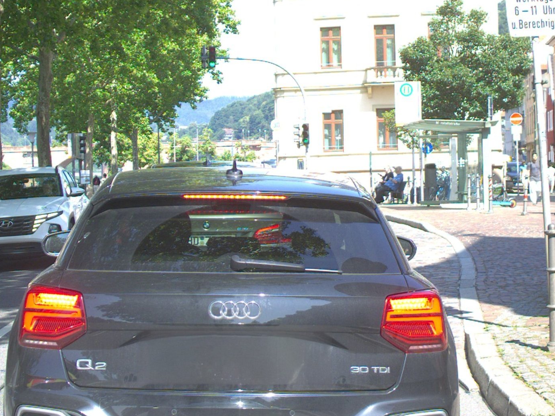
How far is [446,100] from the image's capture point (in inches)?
1698

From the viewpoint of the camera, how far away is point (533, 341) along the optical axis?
10.4 meters

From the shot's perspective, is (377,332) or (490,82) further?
(490,82)

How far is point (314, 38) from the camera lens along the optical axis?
69.0 m

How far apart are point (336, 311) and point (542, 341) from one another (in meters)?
5.81

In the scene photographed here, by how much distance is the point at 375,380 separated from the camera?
512 cm

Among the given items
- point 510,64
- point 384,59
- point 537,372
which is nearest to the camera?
point 537,372

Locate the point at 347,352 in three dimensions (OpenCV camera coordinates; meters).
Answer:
(0.25, 0.51, 4.89)

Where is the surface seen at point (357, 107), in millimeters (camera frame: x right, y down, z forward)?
(4007, -5008, 68826)

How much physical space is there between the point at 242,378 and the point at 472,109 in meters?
39.4

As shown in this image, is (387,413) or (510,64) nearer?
(387,413)

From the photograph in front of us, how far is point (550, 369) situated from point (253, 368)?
4507 mm

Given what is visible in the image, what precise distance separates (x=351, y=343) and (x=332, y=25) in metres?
64.8

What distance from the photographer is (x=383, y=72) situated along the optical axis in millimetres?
67935

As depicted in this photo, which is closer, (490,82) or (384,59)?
(490,82)

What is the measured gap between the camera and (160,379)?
193 inches

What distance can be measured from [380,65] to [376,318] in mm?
64081

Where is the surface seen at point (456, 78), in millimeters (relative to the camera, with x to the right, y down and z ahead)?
(5516, -3977, 42600)

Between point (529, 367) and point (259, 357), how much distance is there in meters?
4.67

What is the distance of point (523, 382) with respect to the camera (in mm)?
8729

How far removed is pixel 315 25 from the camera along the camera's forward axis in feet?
226

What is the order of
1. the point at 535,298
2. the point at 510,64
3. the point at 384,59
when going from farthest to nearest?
the point at 384,59 → the point at 510,64 → the point at 535,298

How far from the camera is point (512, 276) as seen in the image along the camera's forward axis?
672 inches
